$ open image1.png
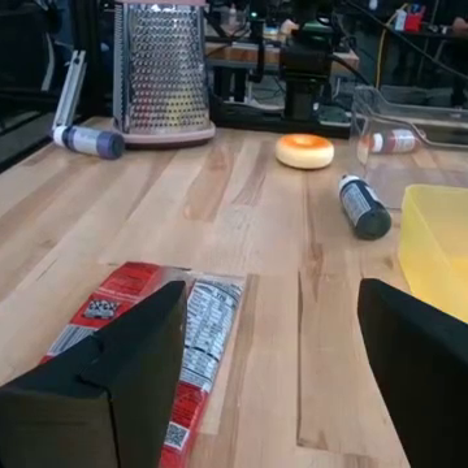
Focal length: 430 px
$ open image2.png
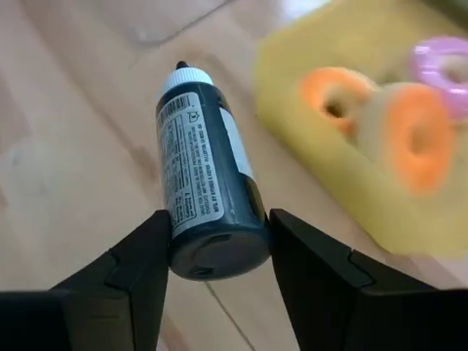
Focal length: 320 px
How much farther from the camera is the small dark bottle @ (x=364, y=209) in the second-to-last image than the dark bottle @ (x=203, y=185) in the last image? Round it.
31 cm
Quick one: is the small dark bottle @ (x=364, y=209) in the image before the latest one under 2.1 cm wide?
no
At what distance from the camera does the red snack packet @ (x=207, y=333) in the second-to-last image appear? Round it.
29 cm
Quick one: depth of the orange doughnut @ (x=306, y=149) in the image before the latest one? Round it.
57 cm
